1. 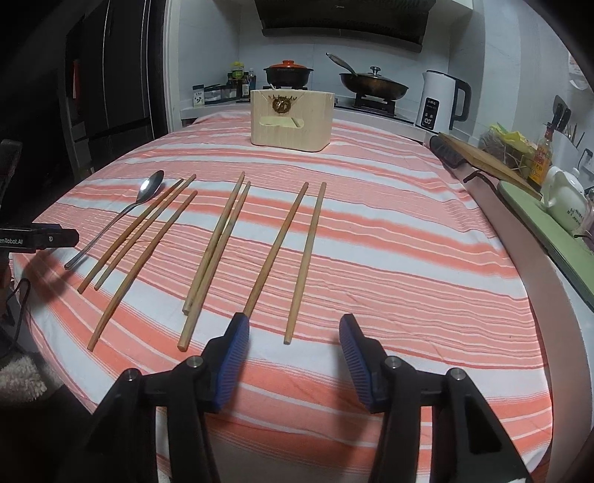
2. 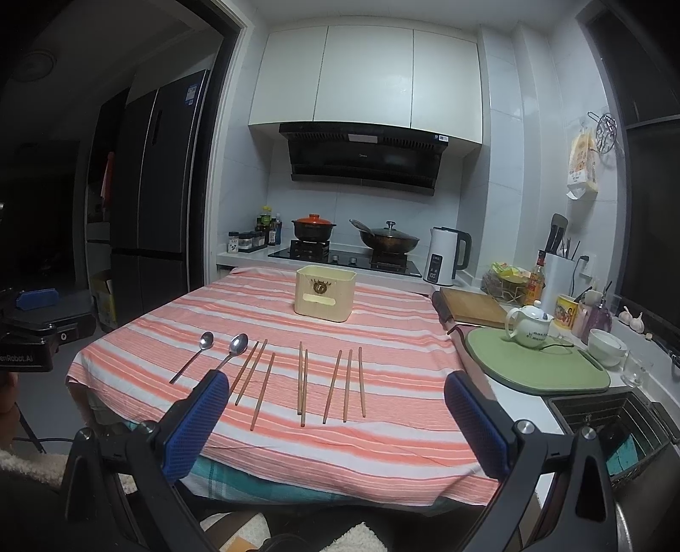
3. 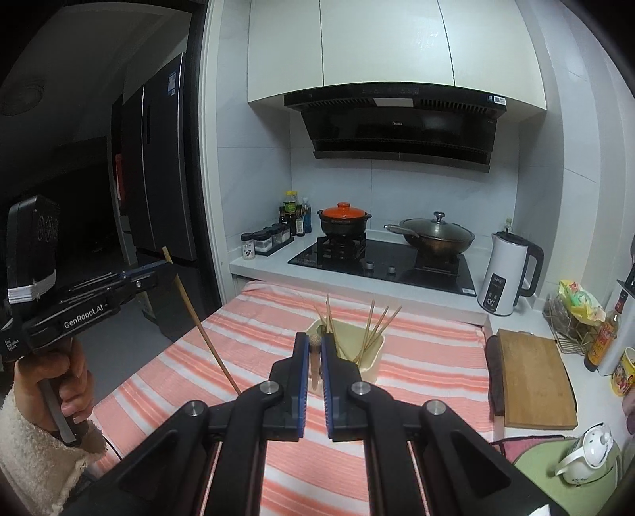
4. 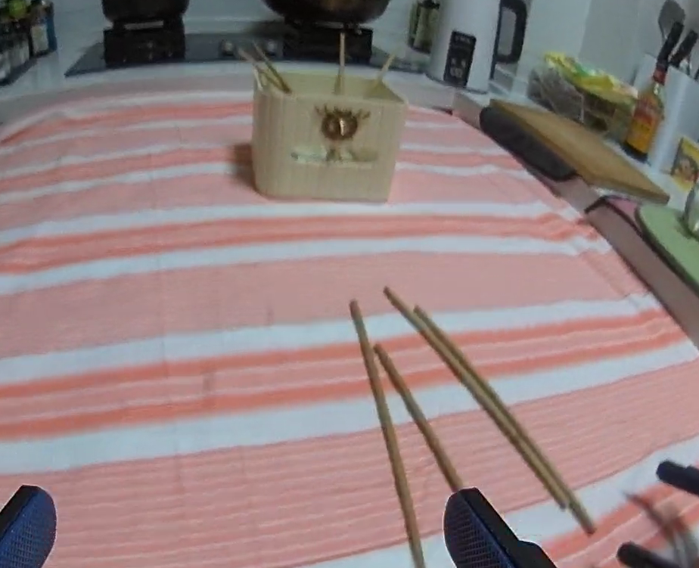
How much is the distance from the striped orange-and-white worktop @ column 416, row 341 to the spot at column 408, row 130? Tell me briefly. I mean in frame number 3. The distance is about 0.860 meters.
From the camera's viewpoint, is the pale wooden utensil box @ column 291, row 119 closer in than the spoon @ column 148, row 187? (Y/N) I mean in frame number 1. N.
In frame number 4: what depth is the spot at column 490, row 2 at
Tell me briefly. Maybe 0.821 meters.
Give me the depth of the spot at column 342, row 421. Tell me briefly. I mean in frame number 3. Maybe 0.068 meters.
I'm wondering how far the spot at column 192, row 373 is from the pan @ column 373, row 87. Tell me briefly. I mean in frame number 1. Estimated: 1.048 meters.
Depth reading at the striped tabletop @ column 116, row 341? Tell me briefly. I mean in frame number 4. It's about 0.318 meters away.
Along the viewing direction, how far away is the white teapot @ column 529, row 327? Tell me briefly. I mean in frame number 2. Somewhere near 0.482 meters.
